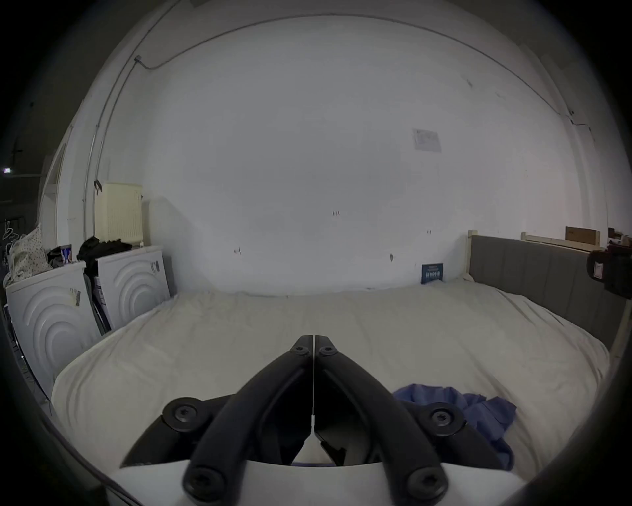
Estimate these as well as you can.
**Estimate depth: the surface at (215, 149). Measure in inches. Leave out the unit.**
42.1

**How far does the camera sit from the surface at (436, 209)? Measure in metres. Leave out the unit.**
1.066

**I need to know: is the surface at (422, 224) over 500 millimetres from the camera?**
yes

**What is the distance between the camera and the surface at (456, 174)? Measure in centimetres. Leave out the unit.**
101.9

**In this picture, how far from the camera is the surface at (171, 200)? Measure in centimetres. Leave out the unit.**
114.3

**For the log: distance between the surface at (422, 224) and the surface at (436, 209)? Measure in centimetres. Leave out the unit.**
16.0

